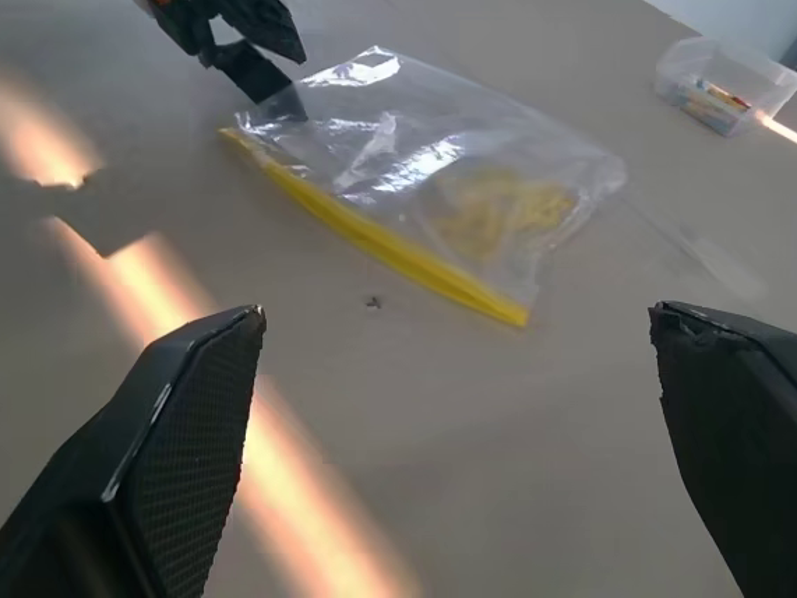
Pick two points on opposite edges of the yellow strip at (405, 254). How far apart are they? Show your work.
Real span: about 18.5 cm
Edges: (254, 163), (523, 326)
Span in pixels = sqrt((523 - 254)^2 + (326 - 163)^2) = 315 px
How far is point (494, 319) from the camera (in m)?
0.277
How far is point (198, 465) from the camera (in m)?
0.070
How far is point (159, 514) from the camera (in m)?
0.061
